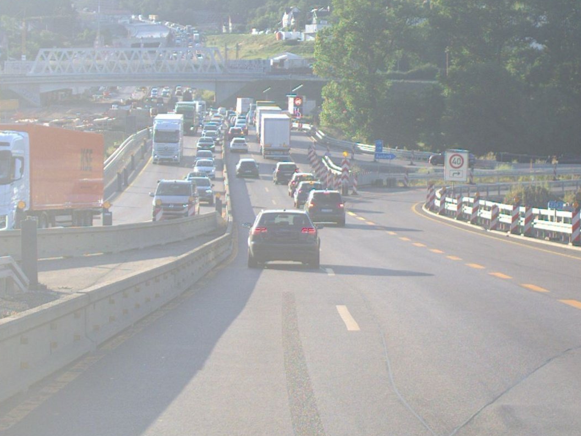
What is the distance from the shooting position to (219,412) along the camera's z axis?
1439cm

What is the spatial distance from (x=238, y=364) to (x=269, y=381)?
1528 millimetres

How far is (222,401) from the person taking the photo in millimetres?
15268

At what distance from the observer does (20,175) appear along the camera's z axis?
65094mm

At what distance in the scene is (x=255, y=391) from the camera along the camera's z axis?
15.9 meters

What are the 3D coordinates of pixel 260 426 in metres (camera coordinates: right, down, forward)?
(-0.22, 1.49, 13.55)

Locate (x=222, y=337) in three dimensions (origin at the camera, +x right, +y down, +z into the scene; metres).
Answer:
(-0.80, 1.39, 22.19)

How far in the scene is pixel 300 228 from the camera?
44.1 meters

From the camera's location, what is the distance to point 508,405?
15144 millimetres

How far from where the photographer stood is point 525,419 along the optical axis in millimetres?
14034

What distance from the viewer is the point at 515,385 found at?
55.5 ft

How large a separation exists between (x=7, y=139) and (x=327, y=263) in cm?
2395

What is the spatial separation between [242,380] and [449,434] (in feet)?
13.0

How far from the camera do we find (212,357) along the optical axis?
19.2 m

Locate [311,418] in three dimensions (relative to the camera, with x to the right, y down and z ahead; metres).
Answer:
(0.16, 1.49, 14.11)
